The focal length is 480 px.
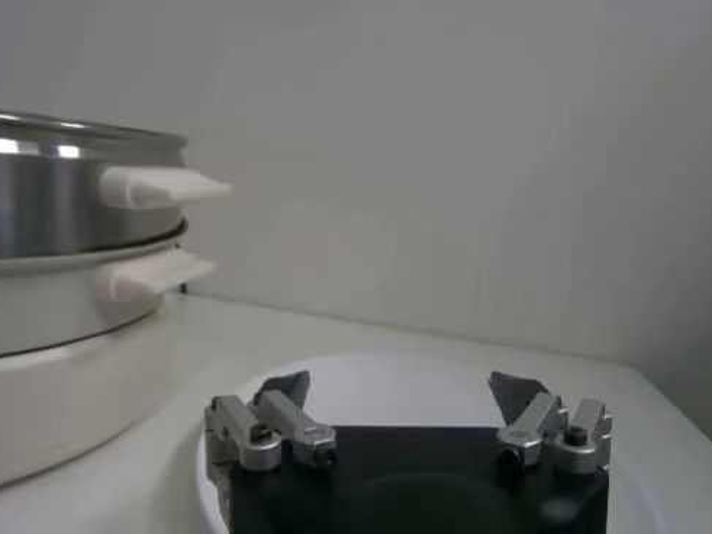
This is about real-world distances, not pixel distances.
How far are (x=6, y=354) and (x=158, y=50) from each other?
47.3 centimetres

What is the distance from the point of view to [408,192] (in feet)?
2.003

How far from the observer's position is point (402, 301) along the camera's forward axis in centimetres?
64.6

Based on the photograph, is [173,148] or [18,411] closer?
[18,411]

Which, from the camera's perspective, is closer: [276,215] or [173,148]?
[173,148]

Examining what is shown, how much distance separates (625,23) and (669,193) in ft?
0.677

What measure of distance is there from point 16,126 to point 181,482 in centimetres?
23.4

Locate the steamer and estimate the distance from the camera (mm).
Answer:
[12,189], 256 mm

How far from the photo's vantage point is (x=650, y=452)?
0.420 m

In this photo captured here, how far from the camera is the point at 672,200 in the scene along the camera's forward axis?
22.19 inches

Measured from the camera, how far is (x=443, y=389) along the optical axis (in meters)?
0.454

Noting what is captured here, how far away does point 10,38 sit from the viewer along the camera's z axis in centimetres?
64.5

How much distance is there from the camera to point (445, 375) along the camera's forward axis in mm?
469

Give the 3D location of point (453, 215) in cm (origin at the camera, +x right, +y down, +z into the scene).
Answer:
(12.6, -6.6, 60.9)

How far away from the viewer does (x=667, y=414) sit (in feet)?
1.637

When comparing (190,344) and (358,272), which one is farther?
(358,272)

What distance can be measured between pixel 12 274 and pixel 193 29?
45.6cm

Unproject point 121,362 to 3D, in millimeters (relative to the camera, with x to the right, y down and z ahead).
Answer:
(-163, 66, 338)
